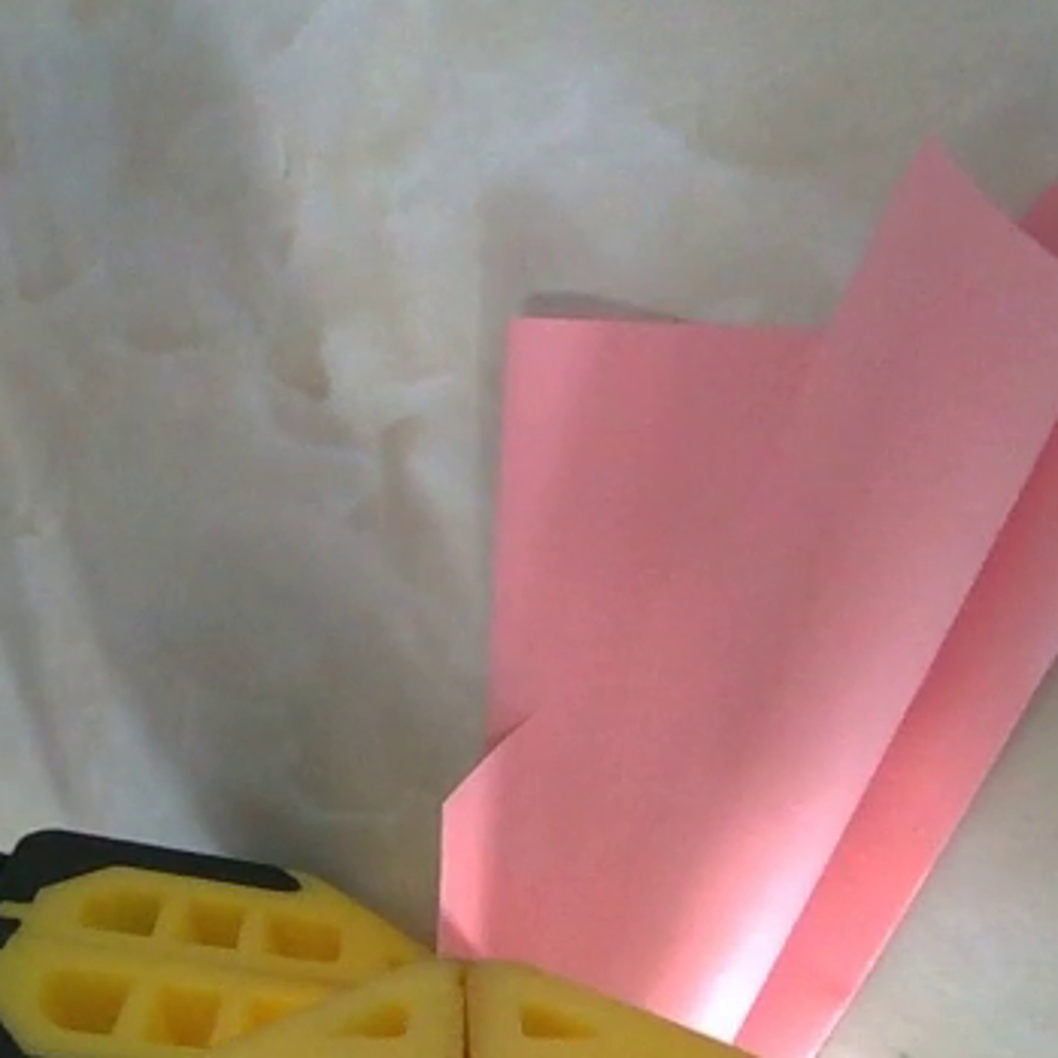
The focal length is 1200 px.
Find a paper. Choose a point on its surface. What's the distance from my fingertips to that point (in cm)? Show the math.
Where the fingertips would meet: pixel (460, 1024), depth ≈ 9.3 cm
Paper: pixel (798, 559), depth ≈ 12.3 cm
Ahead = object depth - fingertip depth = 12.3 - 9.3 = 3.0 cm
Right of the fingertips ≈ 3.5 cm
Down from the fingertips ≈ -3.7 cm
Total distance = √(ahead² + right² + down²) = √(3.0² + 3.5² + (-3.7)²) = 5.9 cm
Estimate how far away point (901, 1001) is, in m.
0.120
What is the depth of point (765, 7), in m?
0.118
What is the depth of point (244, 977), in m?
0.146
